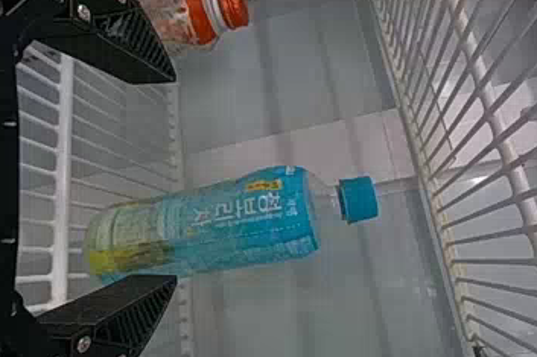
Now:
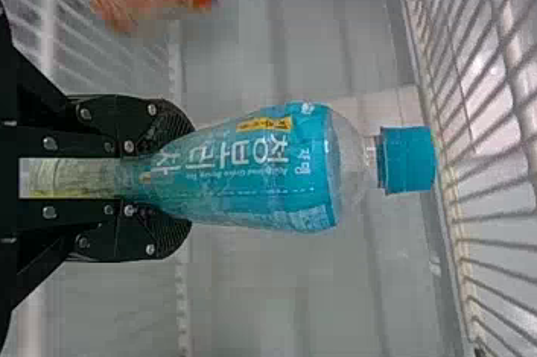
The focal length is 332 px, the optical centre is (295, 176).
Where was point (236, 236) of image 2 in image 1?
hidden
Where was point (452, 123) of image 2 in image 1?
[432, 137]
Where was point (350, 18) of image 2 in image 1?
[334, 52]
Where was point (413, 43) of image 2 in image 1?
[391, 72]
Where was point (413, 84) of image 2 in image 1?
[394, 107]
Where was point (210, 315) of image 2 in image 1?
[214, 337]
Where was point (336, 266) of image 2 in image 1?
[336, 279]
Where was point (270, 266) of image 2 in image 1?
[271, 283]
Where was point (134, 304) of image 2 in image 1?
hidden
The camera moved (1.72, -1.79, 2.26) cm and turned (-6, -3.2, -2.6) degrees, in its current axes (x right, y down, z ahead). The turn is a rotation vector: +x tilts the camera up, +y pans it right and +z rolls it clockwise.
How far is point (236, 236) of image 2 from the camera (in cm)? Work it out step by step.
Same point in image 1: hidden, so can't triangulate
Depth by eye: about 36.9 cm
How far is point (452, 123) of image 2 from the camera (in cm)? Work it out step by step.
Same point in image 1: (432, 137)
Lens distortion: small
Without the rotation = (432, 137) rotated by (6, 3.2, 2.6) degrees = (459, 107)
Disparity in y = 107 - 123 = -16 px
Pixels from centre = 107 - 176 = -69 px
Depth = (focal length * move down - pixels from centre * move ahead) / disparity = (332 * (-1.79) - (-69) * 2.26) / (-16) = (-594.28 - (-155.94)) / (-16) = -438.34 / (-16) = 27.4 cm
